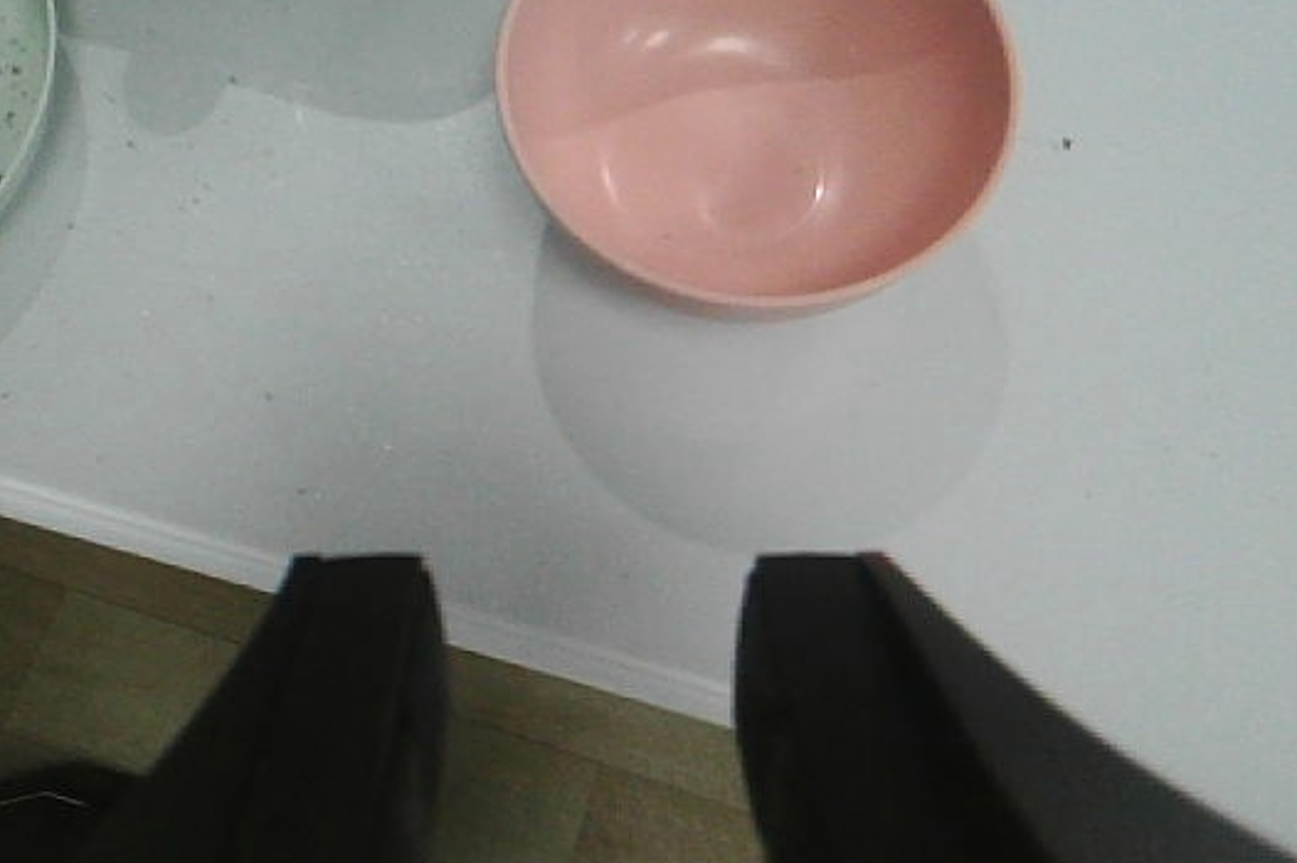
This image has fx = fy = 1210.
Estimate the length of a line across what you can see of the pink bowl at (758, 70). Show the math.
Real size ≈ 13.3 cm
Edge pixels: (499, 86), (1012, 86)
Apparent size = 1012 - 499 = 513 px
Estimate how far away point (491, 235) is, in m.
0.36
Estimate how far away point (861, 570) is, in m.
0.11
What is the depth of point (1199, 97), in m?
0.38
